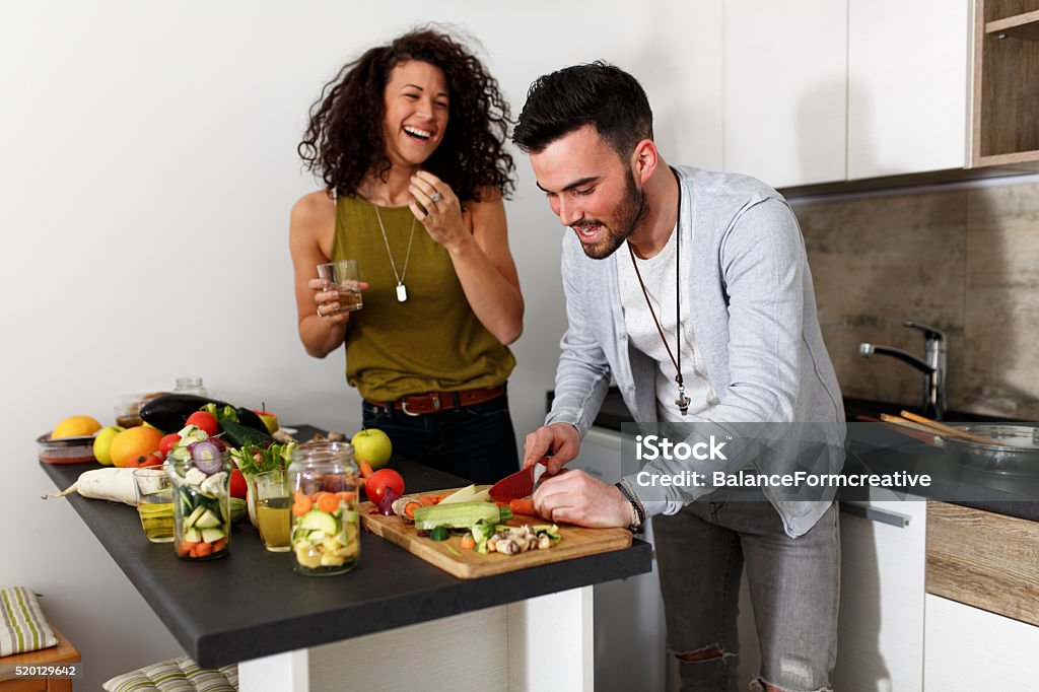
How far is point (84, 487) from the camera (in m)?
1.578
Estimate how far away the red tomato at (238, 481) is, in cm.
147.2
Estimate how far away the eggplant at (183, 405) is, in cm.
198.1
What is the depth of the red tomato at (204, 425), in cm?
180.6
